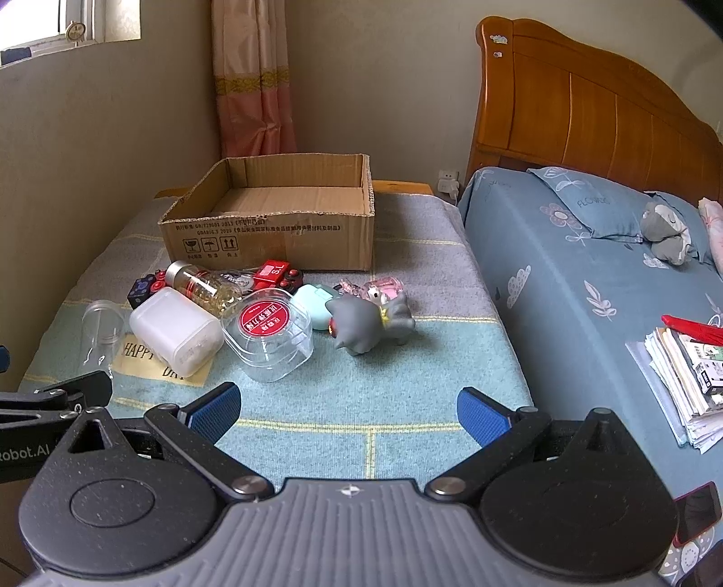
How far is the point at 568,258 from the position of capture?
663 mm

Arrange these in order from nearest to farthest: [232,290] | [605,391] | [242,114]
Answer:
[232,290] < [605,391] < [242,114]

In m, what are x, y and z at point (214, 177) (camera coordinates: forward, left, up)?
(0.478, 0.220, 0.213)

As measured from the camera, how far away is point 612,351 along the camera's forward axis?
456mm

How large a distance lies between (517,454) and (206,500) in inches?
2.64

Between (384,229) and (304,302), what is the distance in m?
0.21

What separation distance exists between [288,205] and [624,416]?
0.62 m

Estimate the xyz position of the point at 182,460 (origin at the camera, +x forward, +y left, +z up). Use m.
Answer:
(0.065, 0.039, -0.035)

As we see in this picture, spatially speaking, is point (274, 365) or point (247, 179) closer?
point (274, 365)

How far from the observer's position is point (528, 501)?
0.154ft

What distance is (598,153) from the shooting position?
0.96m

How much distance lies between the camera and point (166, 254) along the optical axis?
1.379 feet

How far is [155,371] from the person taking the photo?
28.3cm

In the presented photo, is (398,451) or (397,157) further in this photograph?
(397,157)

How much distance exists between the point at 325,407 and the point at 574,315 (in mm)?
524

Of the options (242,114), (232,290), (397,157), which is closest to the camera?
(232,290)

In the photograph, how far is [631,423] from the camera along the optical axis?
355 millimetres

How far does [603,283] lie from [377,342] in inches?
24.55

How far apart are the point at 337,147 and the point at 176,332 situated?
3.880 feet

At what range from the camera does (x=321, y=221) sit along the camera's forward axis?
1.135 ft

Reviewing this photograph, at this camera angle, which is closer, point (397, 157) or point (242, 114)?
point (242, 114)

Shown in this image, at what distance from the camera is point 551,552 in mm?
34

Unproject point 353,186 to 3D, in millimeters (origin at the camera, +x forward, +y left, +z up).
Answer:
(559, -1, 216)
